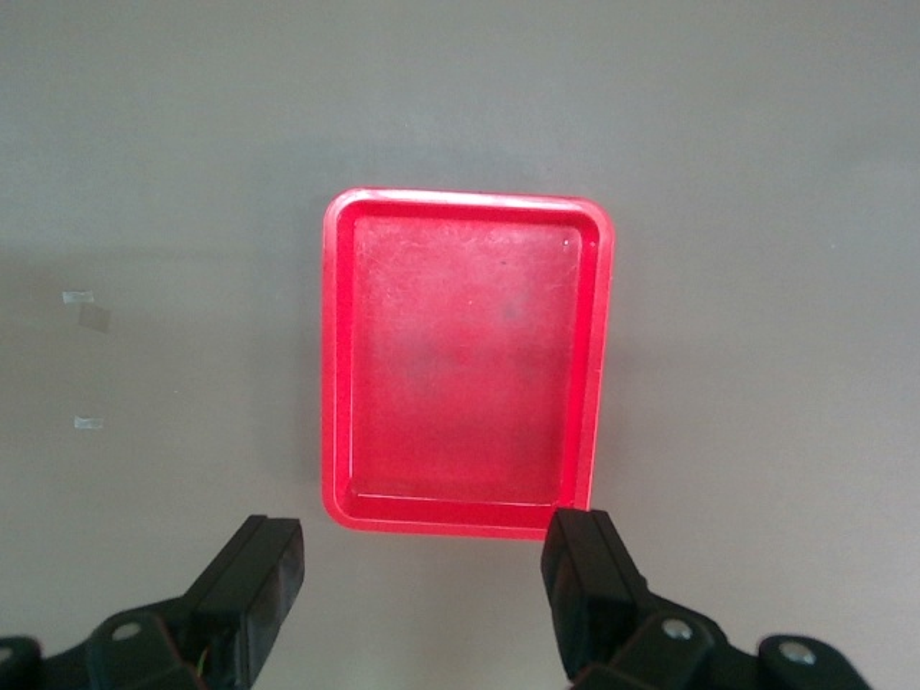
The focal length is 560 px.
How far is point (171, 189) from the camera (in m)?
0.531
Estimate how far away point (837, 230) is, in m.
0.521
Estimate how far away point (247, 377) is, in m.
0.562
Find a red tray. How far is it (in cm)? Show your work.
Pixel: (465, 301)
Edges: (454, 533), (470, 194)
Size in the image = √((470 − 454)² + (533 − 194)²) = 339 px
Physical size ≈ 32.9 cm
Depth = focal length × physical size ÷ size in the image = 560 × 32.9 ÷ 339 = 54.3 cm
